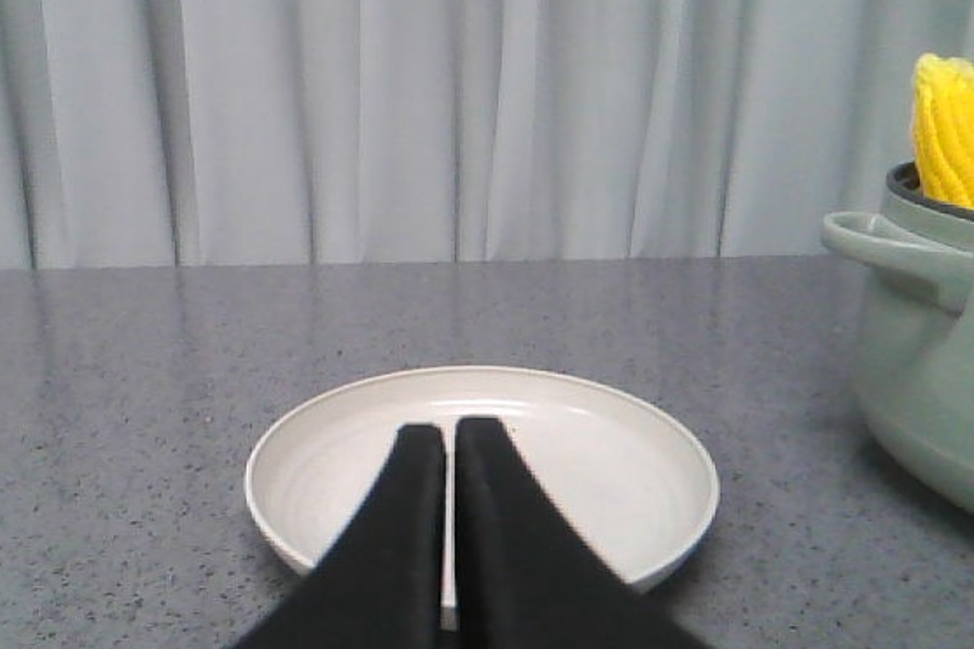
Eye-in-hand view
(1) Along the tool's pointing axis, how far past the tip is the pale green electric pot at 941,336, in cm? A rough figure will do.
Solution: The fingertips would come level with the pale green electric pot at 941,336 after a forward move of 21 cm.
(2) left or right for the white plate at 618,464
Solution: In this image, the white plate at 618,464 sits on the gripper's right.
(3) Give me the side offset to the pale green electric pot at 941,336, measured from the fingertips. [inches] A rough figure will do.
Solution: To line the gripper up with the pale green electric pot at 941,336, it needs to move 8 in right.
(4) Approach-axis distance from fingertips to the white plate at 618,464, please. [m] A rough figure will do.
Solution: The along-axis distance from the fingertips to the white plate at 618,464 works out to 0.23 m.
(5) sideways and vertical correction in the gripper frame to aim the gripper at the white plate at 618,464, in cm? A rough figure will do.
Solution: The alignment correction needed for the white plate at 618,464 in the gripper frame is 8 cm right and 16 cm down.
